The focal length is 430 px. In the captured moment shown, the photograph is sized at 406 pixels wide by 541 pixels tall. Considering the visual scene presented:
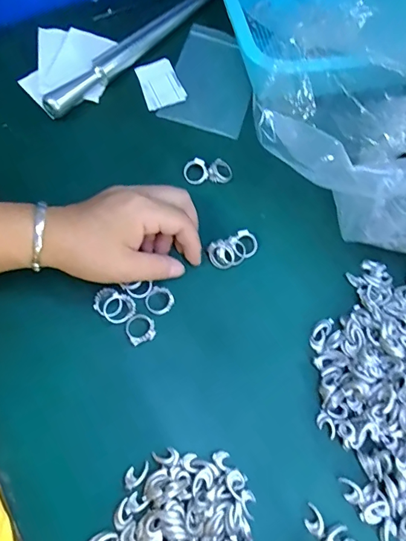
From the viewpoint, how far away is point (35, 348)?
33.0 centimetres

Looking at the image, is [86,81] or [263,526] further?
[86,81]

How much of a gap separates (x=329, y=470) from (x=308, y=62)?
316 mm

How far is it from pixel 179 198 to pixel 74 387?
0.541 ft

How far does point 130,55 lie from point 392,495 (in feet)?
1.416

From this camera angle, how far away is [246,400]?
33.2 centimetres

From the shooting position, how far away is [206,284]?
359 mm

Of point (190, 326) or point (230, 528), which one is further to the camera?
point (190, 326)

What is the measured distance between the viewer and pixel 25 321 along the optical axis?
13.14 inches

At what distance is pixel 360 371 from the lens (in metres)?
0.325

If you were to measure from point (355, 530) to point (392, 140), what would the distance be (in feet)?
0.938

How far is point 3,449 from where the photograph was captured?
305 millimetres

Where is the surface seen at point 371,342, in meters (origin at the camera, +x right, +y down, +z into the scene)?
(0.130, 0.055, 0.333)

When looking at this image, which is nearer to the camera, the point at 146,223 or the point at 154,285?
the point at 146,223

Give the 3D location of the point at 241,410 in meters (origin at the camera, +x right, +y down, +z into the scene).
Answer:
(0.029, 0.108, 0.330)

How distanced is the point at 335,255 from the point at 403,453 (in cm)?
16.2

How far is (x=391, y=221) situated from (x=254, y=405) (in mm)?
182

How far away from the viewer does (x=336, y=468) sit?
31.4 cm

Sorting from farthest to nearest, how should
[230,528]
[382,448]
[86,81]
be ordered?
[86,81] > [382,448] > [230,528]

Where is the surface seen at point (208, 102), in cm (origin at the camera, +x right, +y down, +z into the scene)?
(0.5, -16.1, 41.2)

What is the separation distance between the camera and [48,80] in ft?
1.304

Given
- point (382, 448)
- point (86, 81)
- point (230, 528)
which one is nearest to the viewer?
point (230, 528)

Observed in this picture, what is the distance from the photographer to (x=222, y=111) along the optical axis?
406 millimetres
